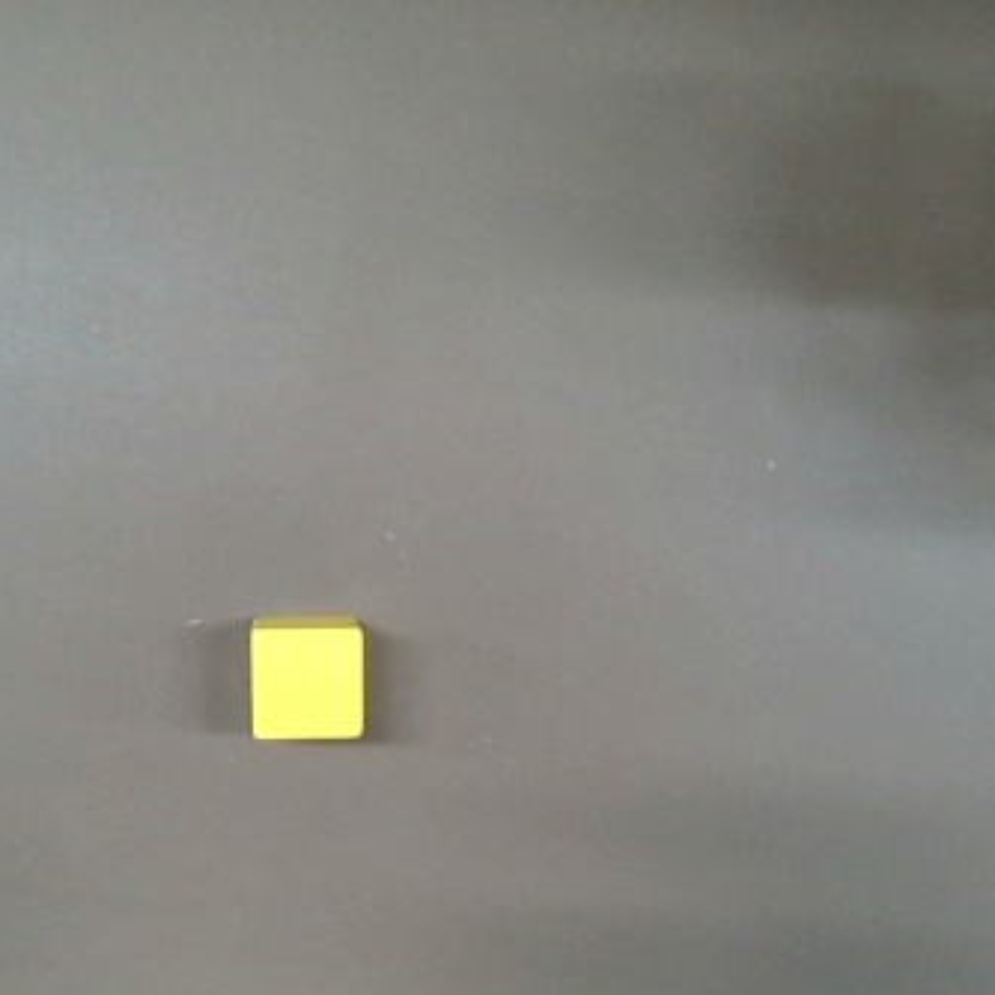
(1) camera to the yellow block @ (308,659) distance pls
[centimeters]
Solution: 50.9 centimeters
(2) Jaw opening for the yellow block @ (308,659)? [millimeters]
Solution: 49 millimeters
